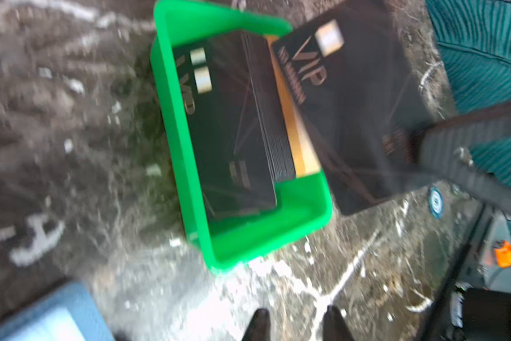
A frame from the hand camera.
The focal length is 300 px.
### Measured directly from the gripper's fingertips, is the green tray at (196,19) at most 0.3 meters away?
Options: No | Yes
Yes

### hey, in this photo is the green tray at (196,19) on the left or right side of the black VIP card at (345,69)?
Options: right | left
left

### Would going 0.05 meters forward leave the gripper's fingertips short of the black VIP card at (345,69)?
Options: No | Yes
Yes

